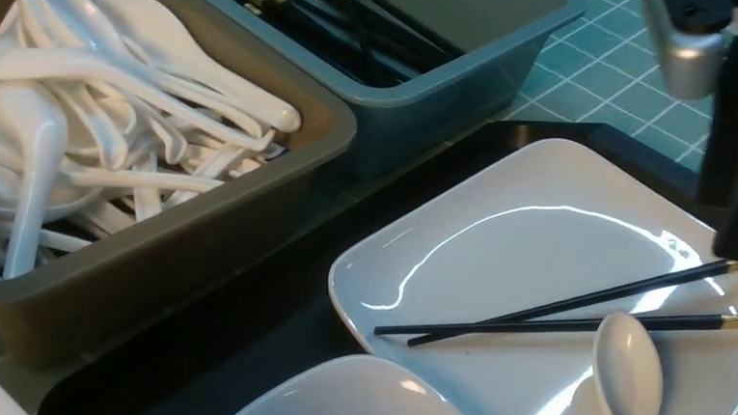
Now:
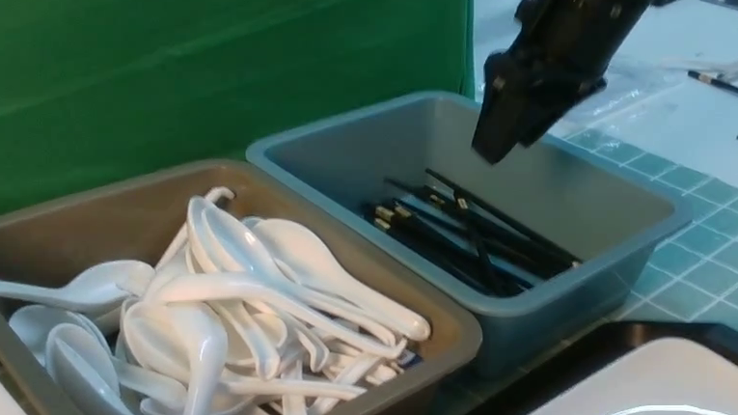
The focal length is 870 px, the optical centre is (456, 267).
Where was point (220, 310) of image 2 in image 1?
[58, 92]
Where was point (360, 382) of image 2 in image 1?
[221, 176]
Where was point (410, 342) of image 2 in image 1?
[278, 133]
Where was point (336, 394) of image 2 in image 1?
[194, 187]
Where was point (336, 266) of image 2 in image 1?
[194, 47]
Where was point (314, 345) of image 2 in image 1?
[169, 135]
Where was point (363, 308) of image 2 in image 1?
[225, 95]
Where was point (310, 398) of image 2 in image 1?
[165, 191]
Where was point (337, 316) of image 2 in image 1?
[196, 103]
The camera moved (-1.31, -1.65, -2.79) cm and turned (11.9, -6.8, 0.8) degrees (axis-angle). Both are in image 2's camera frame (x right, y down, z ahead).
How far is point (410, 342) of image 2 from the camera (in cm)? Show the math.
Same point in image 1: (278, 133)
Lens distortion: small
Corrected for the turn = (278, 133) rotated by (-11.9, 6.8, -0.8) degrees = (385, 317)
Shift in x = 385 - 410 = -25 px
Pixels from centre = 385 - 456 = -71 px
Depth = (focal length * move right - pixels from centre * move ahead) / shift = (870 * (-1.31) - (-71) * (-2.79)) / (-25) = (-1139.7 - 198.09) / (-25) = -1337.79 / (-25) = 53.5 cm
